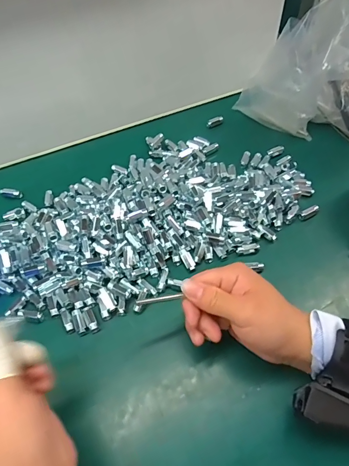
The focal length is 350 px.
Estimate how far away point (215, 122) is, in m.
0.551
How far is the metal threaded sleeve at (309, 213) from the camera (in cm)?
45.1
